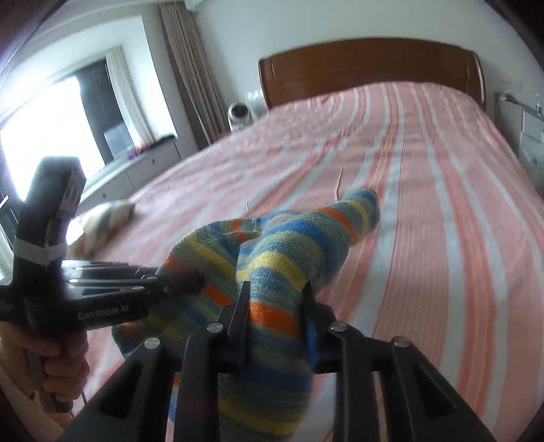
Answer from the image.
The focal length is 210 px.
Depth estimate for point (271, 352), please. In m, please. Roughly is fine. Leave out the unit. 0.08
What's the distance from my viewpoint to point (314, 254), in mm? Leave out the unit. 110
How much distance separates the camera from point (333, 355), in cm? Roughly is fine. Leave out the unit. 6
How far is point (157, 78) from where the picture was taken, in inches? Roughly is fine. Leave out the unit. 56
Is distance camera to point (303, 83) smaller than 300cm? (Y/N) Y.
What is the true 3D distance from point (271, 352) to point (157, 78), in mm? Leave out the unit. 2373
